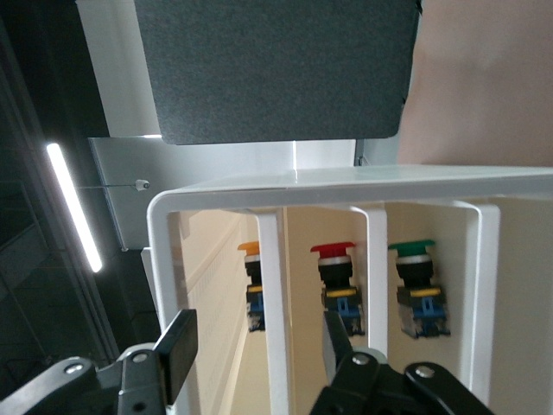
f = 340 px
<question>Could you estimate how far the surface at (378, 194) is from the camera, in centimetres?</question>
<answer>Estimated at 19.6cm.</answer>
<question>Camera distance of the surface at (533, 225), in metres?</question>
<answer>0.236m, roughly.</answer>
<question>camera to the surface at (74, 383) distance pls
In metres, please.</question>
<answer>The camera is 0.101m from the surface at (74, 383).</answer>
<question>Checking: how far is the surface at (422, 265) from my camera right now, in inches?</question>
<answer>Estimated at 10.8in.</answer>
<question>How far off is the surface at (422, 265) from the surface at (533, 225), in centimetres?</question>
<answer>Just about 8.2cm.</answer>
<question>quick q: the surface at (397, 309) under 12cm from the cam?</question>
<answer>No</answer>
